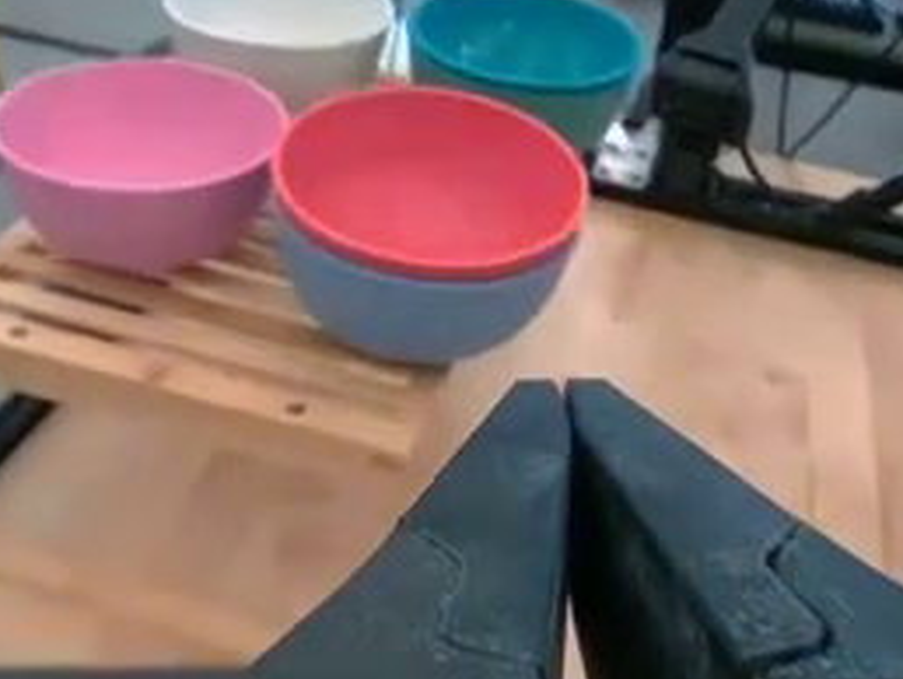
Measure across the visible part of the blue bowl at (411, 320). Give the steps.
Actual span ≈ 11.5 cm
Edges: (292, 282), (543, 306)
Apparent span = √((543 − 292)² + (306 − 282)²) = 252 px
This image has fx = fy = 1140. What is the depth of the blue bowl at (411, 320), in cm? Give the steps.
Depth = focal length × actual span / apparent span = 1140 × 11.5 / 252 = 52.0 cm
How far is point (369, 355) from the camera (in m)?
0.548
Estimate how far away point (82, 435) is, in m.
0.710
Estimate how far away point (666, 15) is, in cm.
130.7
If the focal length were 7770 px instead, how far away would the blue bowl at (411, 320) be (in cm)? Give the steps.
Depth = focal length × actual span / apparent span = 7770 × 11.5 / 252 = 354.6 cm
